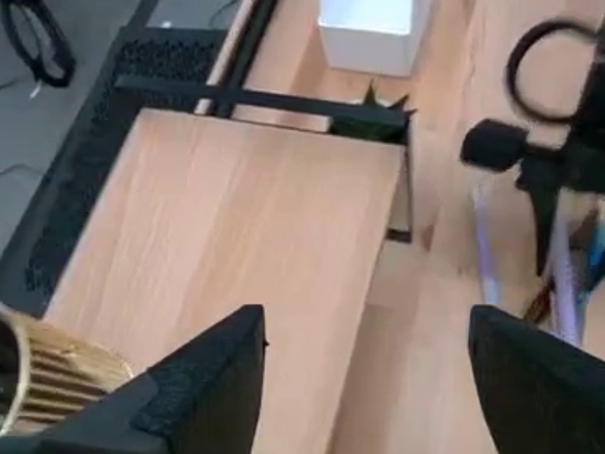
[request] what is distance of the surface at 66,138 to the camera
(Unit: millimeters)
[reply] Approx. 1681 millimeters
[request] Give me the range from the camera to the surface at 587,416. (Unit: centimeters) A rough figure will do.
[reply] Approx. 7 centimeters
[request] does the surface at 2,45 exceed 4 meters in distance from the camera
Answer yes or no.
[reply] No
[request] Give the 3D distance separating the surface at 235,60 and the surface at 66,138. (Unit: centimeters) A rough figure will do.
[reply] Approx. 129 centimeters
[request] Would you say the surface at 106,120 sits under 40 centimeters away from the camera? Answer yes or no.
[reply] No
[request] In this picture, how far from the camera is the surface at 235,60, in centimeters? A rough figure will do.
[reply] Approx. 57 centimeters
